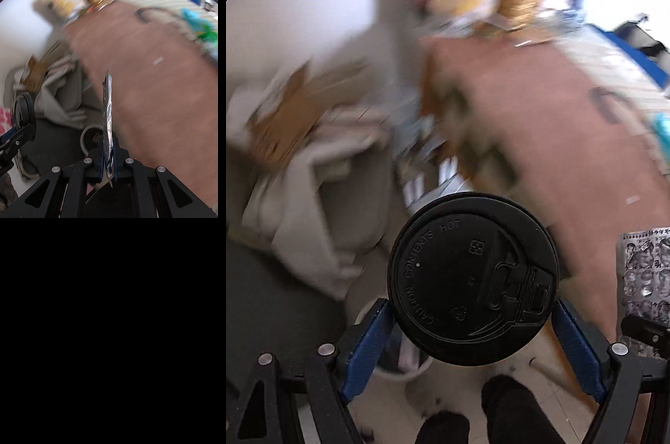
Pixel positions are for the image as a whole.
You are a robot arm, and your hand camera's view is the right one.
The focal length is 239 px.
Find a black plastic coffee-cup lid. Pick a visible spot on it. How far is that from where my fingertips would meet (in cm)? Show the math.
Where the fingertips would meet: pixel (474, 297), depth ≈ 13.1 cm
Black plastic coffee-cup lid: pixel (472, 277), depth ≈ 11.0 cm
Forward = object depth - fingertip depth = 11.0 - 13.1 = -2.1 cm
Right of the fingertips ≈ -0.1 cm
Down from the fingertips ≈ -1.5 cm
Total distance = √(forward² + right² + down²) = √((-2.1)² + (-0.1)² + (-1.5)²) = 2.6 cm
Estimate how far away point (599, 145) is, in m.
0.365
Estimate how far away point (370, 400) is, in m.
0.744
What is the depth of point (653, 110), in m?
0.489
